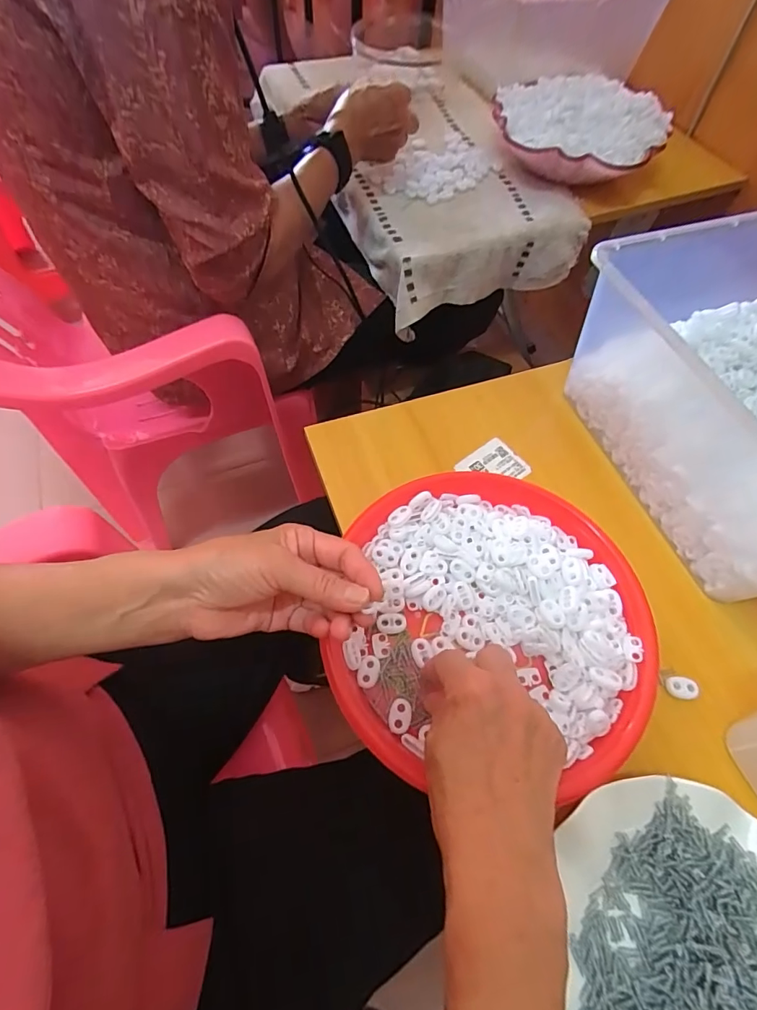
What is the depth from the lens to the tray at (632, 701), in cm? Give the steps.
Edges: (319, 645), (659, 645)
Real size parallel to the image plane ≈ 25.4 cm
Apparent size = 659 - 319 = 340 px
Focal length ≈ 470 px
Distance from the camera = focal length · real size / apparent size = 470 · 25.4 / 340 = 35.1 cm
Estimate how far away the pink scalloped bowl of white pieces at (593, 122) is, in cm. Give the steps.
Edges: (497, 128), (671, 115)
Real size parallel to the image plane ≈ 24.7 cm
Apparent size = √((671 - 497)² + (128 - 115)²) = 174 px
Distance from the camera = focal length · real size / apparent size = 470 · 24.7 / 174 = 66.7 cm
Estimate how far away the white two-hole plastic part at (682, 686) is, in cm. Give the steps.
Edges: (664, 686), (699, 690)
Real size parallel to the image plane ≈ 2.6 cm
Apparent size = √((699 - 664)² + (690 - 686)²) = 35 px
Distance from the camera = focal length · real size / apparent size = 470 · 2.6 / 35 = 34.9 cm
